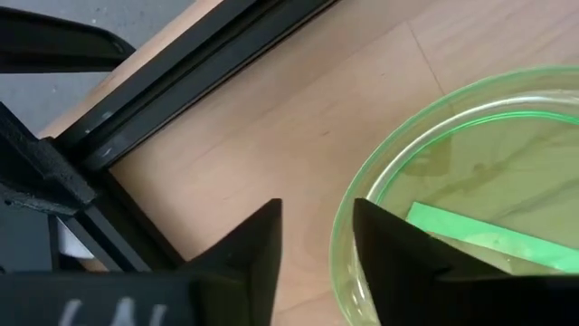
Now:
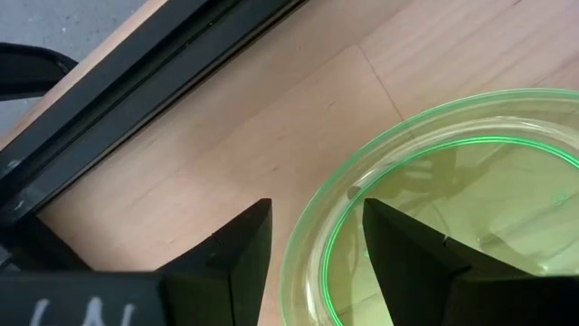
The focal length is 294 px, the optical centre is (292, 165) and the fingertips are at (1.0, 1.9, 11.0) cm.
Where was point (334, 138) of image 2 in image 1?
[380, 108]
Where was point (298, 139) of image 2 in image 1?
[349, 107]
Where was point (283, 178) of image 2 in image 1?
[334, 143]
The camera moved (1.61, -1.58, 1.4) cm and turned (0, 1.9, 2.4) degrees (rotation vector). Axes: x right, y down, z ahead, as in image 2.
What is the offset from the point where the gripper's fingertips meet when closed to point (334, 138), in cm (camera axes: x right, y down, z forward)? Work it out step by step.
In image 1: (380, 108)
Lens distortion: small
Without the rotation = (380, 108) rotated by (0, -1.9, -2.4) degrees = (367, 105)
Shift in x = 367 - 334 = 33 px
Pixels from centre = 367 - 292 = 75 px
Depth = (focal length * move right - pixels from centre * move ahead) / shift = (294 * 1.61 - 75 * 1.4) / 33 = (473.34 - 105) / 33 = 368.34 / 33 = 11.2 cm
Right of the camera = (x - centre x) * depth / focal length = (334 - 292) * 11.2 / 294 = 1.6 cm
Down from the camera = (y - centre y) * depth / focal length = (138 - 165) * 11.2 / 294 = -1.0 cm
From the fingertips = (right, down, depth) - fingertips = (1.6, -1.0, 11.2) - (1.0, 1.9, 11.0) = (0.6, -2.9, 0.2) cm
Between the fingers? no
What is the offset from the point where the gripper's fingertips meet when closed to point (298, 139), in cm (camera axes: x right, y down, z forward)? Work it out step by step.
In image 1: (349, 107)
Lens distortion: small
Without the rotation = (349, 107) rotated by (0, -1.9, -2.4) degrees = (336, 105)
Shift in x = 336 - 298 = 38 px
Pixels from centre = 336 - 292 = 44 px
Depth = (focal length * move right - pixels from centre * move ahead) / shift = (294 * 1.61 - 44 * 1.4) / 38 = (473.34 - 61.6) / 38 = 411.74 / 38 = 10.8 cm
Right of the camera = (x - centre x) * depth / focal length = (298 - 292) * 10.8 / 294 = 0.2 cm
Down from the camera = (y - centre y) * depth / focal length = (139 - 165) * 10.8 / 294 = -1.0 cm
From the fingertips = (right, down, depth) - fingertips = (0.2, -1.0, 10.8) - (1.0, 1.9, 11.0) = (-0.8, -2.9, -0.2) cm
Between the fingers? no
